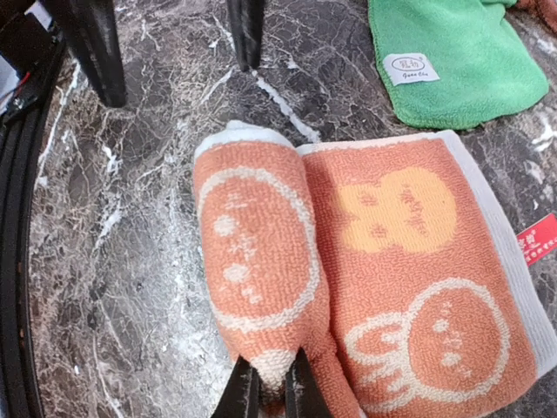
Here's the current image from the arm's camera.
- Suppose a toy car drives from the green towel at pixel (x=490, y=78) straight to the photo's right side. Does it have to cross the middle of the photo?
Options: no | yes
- no
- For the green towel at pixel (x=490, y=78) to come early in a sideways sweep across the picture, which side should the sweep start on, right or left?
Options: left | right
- right
